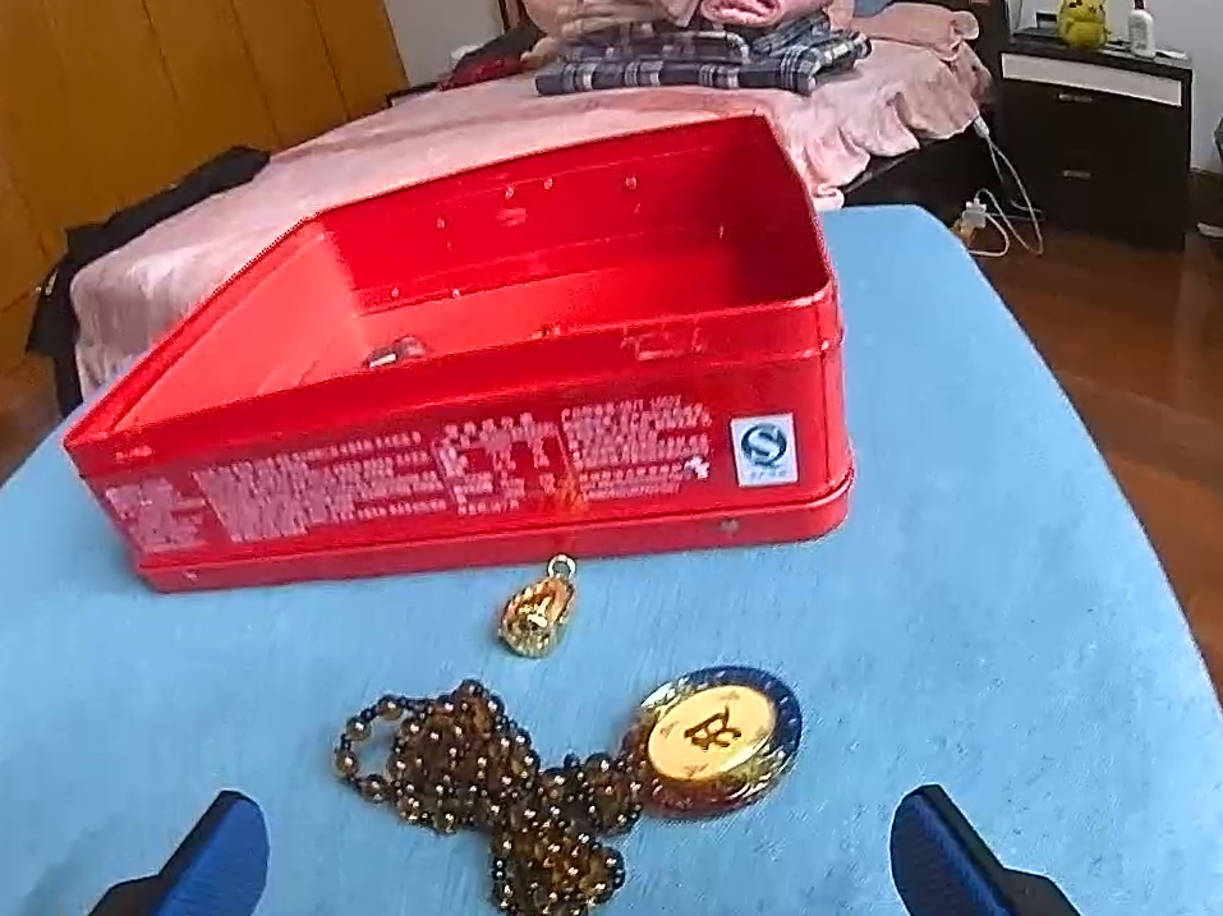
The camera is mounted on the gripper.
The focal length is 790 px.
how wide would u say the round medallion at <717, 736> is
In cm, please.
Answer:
Somewhere near 3.4 cm.
